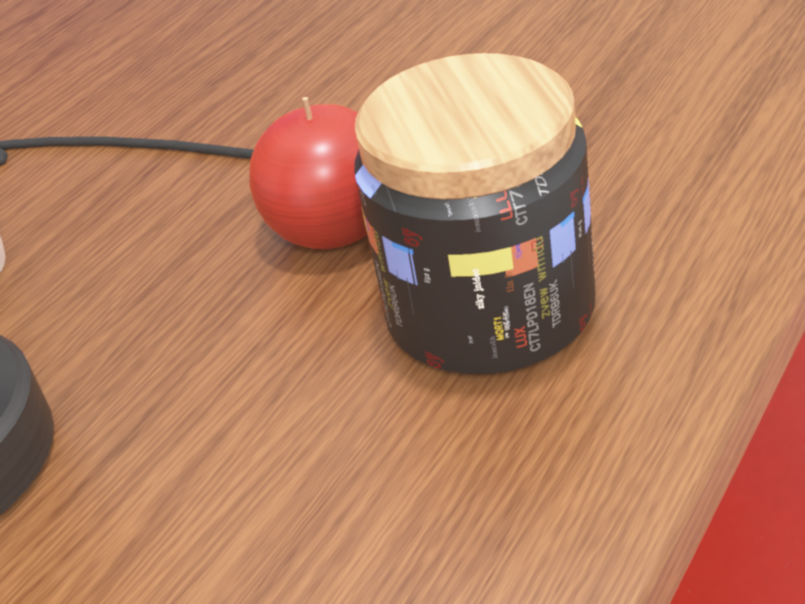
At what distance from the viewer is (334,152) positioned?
1.681ft

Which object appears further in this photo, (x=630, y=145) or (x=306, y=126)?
(x=630, y=145)

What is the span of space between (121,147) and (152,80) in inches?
2.90

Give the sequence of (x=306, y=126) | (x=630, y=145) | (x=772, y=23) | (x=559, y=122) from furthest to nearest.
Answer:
1. (x=772, y=23)
2. (x=630, y=145)
3. (x=306, y=126)
4. (x=559, y=122)

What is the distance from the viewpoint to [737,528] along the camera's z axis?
1.176 m

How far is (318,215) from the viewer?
1.695ft

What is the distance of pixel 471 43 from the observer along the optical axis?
0.688m

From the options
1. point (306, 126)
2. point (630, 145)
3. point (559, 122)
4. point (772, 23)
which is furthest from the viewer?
point (772, 23)

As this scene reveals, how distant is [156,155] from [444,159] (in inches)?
10.95

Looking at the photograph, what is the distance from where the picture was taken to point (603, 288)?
502 millimetres

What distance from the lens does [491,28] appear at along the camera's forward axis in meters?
0.699

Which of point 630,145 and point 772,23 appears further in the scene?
point 772,23

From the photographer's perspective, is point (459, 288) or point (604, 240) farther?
point (604, 240)

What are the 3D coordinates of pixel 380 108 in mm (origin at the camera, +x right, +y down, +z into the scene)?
(-8, -73, 444)

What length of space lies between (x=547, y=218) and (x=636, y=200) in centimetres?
13.3

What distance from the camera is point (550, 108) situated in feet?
1.398

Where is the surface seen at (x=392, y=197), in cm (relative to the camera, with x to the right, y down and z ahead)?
(-0.4, -3.8, 42.8)

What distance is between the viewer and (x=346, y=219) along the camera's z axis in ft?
1.708

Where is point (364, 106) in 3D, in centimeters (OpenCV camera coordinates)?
(-1.5, -7.4, 44.7)

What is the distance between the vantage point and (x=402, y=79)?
459mm

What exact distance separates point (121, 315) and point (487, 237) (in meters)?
0.200

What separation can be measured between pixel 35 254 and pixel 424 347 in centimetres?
23.1

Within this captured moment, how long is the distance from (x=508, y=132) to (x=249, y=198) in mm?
213
